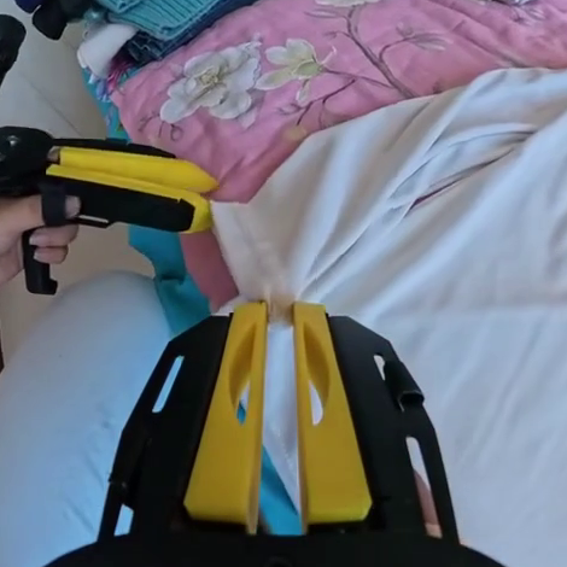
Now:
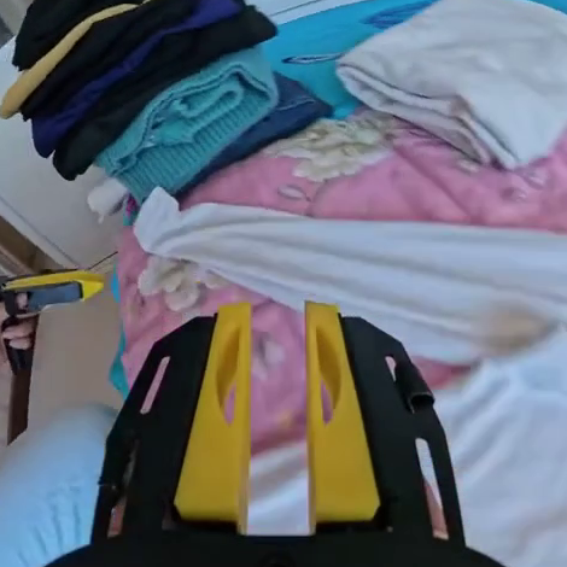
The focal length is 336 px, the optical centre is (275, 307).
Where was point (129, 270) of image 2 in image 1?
[143, 111]
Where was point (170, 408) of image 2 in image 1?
on the gripper
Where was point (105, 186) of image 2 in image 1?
[100, 37]
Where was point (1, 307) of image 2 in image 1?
moved
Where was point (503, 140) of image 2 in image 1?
out of view
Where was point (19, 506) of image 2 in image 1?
[54, 410]
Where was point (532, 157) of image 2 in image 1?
out of view
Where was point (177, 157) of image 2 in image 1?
out of view
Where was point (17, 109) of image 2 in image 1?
out of view
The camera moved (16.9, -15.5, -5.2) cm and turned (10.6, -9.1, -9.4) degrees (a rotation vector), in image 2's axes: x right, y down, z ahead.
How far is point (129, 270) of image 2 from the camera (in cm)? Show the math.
In image 1: (143, 111)
Lens distortion: too large to triangulate
Depth by eye ≈ 54.2 cm
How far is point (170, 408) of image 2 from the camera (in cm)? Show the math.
In image 1: it moves with the camera, so can't triangulate
Depth by eye ≈ 7.8 cm
